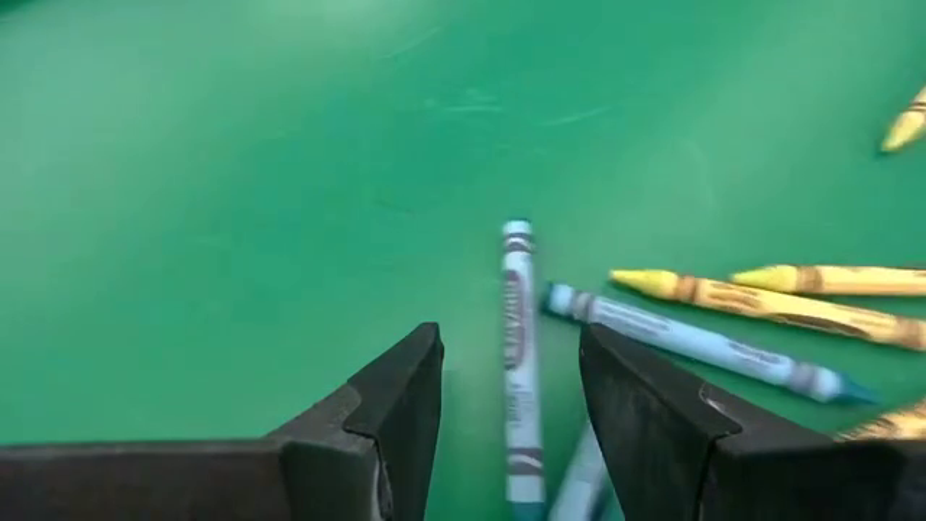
Which half of a non-mirrored copy of this photo contains the yellow-orange crayon located at [902, 132], right or left?
[A] right [B] left
Answer:
A
If the gripper slid straight sideways into the yellow crayon located at [883, 327], which side of the yellow crayon located at [883, 327], as the camera sees it, would not take the hit, right or left?
[A] left [B] right
Answer:
B
If rows were numbered upward starting from the bottom edge, which of the blue crayon located at [818, 382] or the yellow-orange crayon located at [902, 132] would be in a lower-numbered row?
[A] the blue crayon [B] the yellow-orange crayon
Answer:
A
Which side of the frame should the arm head for if it wants to touch the blue crayon located at [818, 382]: right or left?
[A] right [B] left
Answer:
A
Which side of the yellow crayon located at [883, 327] do I nudge, left or right, so it ends up closer to the middle of the image?
[A] right [B] left
Answer:
A
